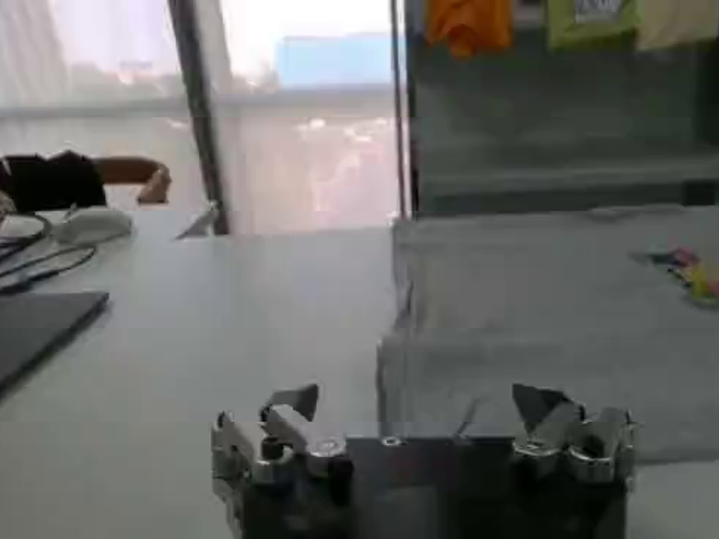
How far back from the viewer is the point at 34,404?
343 mm

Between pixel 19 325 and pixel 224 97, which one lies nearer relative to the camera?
pixel 19 325

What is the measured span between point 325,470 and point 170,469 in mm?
179

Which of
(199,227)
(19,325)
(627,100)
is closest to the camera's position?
(19,325)

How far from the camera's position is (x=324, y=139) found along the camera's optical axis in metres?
1.745

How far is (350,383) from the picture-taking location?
1.096 ft

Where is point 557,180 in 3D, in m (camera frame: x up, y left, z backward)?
(0.213, -0.476, -1.136)

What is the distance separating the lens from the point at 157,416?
1.044 ft

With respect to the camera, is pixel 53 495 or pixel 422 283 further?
pixel 422 283

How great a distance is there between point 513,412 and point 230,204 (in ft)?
5.619

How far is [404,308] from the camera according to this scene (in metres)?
0.430

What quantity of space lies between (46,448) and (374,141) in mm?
1553

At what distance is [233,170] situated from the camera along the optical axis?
1816 millimetres

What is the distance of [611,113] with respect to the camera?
1.449m

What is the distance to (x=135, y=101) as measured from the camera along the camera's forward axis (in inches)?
69.14

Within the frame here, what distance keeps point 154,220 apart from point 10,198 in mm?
1009

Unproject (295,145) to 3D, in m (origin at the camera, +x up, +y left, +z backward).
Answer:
(0.445, 0.229, -1.763)

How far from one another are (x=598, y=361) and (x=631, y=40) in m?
1.013

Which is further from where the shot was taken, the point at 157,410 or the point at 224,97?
the point at 224,97

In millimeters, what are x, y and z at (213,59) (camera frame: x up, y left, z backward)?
(718, 498, -1686)

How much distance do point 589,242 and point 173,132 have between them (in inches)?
63.81

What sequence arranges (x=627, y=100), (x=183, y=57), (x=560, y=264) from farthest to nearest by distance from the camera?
(x=183, y=57) > (x=627, y=100) > (x=560, y=264)

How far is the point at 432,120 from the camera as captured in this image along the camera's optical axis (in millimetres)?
1479
